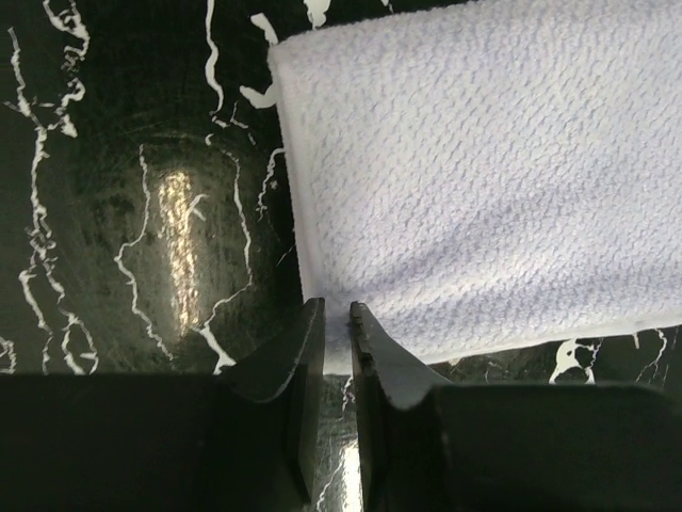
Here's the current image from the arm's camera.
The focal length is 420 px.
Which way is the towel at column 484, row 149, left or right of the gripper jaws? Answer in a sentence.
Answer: From the hand's current position, the towel at column 484, row 149 is to the right.
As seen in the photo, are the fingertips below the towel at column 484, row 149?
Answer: Yes.
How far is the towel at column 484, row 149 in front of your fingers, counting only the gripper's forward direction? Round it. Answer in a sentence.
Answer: To be level with the towel at column 484, row 149, the gripper must still advance 0.04 meters.
